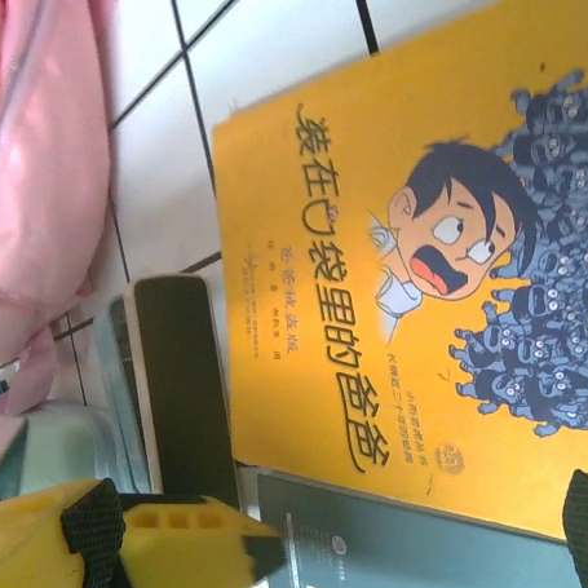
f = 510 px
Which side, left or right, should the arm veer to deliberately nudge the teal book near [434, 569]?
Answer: right
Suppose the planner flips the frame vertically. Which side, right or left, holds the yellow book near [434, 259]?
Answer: right
